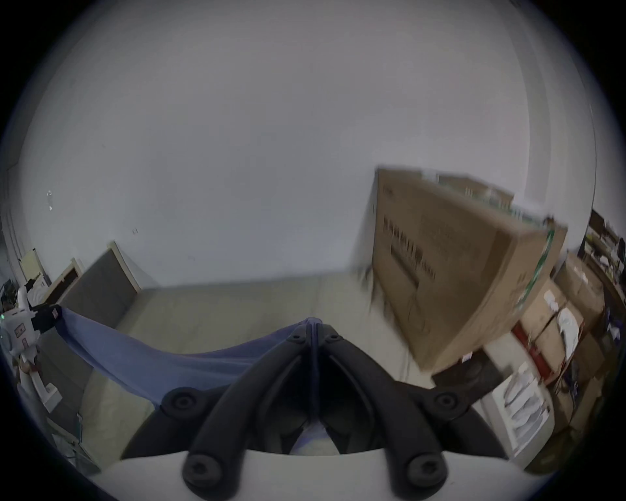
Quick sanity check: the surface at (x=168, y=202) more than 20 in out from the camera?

yes

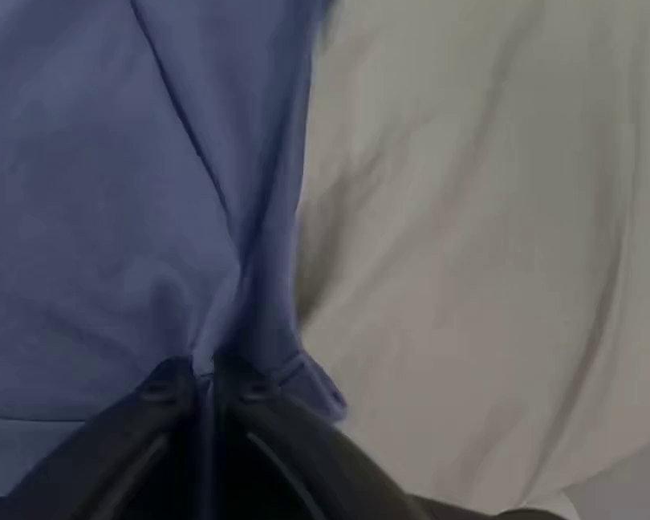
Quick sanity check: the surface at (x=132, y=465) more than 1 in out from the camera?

yes

